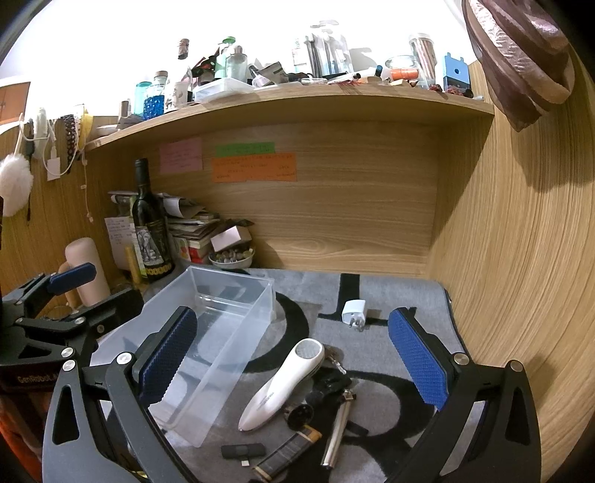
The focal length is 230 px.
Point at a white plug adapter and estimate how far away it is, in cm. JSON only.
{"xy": [354, 312], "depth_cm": 34.1}
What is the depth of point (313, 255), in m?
0.552
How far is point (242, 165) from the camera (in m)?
0.507
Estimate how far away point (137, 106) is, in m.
0.361
